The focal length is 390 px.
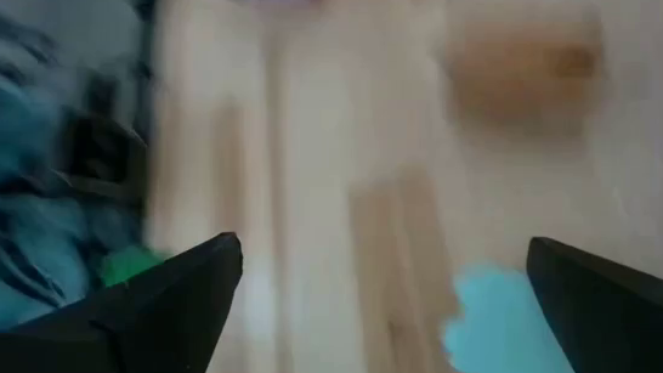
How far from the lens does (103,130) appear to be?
9.67 inches

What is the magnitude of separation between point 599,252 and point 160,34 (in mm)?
304

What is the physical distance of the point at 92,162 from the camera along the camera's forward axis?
23.3 cm

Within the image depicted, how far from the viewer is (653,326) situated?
2.58 inches

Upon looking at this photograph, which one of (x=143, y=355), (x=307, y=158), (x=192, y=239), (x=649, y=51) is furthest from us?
(x=192, y=239)

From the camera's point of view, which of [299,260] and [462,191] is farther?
[299,260]

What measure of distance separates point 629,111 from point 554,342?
74mm

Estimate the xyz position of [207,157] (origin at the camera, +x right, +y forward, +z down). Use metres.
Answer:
(-0.072, 0.231, -0.017)

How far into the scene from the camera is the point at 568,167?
123mm

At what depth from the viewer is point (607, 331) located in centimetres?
7.6

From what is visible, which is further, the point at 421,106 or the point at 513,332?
the point at 421,106

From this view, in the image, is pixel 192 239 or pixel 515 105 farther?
pixel 192 239

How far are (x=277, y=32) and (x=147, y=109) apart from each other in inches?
4.73

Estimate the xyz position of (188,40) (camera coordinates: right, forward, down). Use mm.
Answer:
(-97, 272, -99)

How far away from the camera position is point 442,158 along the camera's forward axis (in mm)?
149

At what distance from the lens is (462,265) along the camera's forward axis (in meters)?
0.135

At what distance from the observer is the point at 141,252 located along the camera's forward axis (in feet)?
0.801

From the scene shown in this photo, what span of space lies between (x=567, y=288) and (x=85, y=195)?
9.35 inches

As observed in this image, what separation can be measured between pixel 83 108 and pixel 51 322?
0.729ft

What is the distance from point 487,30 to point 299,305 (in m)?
0.135

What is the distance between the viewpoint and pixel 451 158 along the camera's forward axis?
14.7 cm

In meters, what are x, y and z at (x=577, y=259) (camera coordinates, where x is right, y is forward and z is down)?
(0.055, 0.086, 0.016)

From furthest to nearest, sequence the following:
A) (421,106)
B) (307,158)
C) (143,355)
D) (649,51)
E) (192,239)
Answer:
(192,239) → (307,158) → (421,106) → (649,51) → (143,355)
